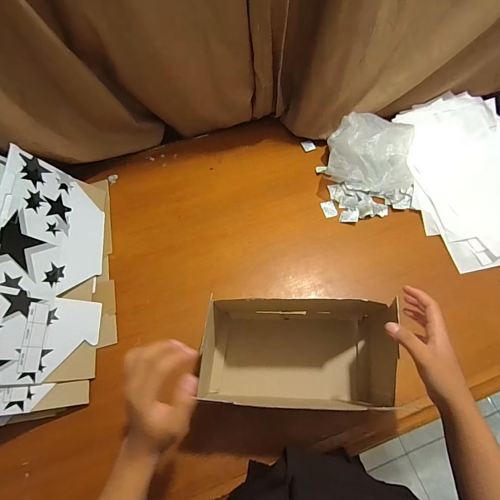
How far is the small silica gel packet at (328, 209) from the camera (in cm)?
70.9
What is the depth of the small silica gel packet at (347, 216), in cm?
69.3
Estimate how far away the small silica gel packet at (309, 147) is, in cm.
79.3
